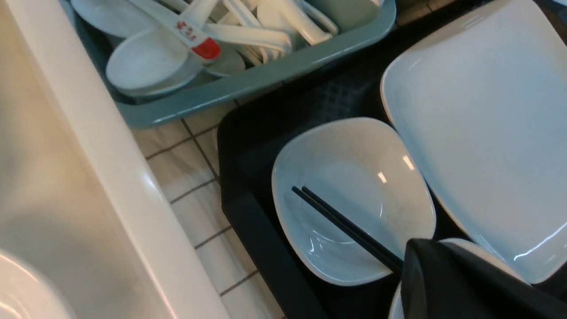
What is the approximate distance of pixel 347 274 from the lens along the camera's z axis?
29.6 cm

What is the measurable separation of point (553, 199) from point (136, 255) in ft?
1.261

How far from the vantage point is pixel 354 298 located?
0.316m

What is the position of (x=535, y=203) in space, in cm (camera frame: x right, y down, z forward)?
(23.4, 3.6, 37.6)

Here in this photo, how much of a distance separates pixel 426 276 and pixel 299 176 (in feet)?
0.744

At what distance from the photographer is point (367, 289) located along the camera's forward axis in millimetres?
321

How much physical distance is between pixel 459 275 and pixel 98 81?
0.520 feet

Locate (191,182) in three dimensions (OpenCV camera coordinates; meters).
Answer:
(-0.072, 0.014, 0.308)

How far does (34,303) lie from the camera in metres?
0.227

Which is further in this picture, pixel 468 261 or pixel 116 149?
pixel 116 149

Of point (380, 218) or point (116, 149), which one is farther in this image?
point (380, 218)

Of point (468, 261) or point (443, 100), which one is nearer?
point (468, 261)

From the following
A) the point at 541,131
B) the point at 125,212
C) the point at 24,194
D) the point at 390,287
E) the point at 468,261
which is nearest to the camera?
the point at 468,261

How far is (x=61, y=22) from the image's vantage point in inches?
6.86

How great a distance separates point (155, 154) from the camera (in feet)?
1.008

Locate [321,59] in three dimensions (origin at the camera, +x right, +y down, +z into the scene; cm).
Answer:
(2.4, -7.0, 26.6)

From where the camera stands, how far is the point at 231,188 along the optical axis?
0.958ft

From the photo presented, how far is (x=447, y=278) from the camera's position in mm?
91

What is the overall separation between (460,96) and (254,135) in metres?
0.206

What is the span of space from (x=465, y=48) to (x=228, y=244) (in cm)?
29.9

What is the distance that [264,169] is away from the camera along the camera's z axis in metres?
0.324

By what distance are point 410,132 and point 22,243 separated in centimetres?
31.2

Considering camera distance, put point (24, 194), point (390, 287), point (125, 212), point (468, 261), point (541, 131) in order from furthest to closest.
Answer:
point (541, 131), point (390, 287), point (24, 194), point (125, 212), point (468, 261)
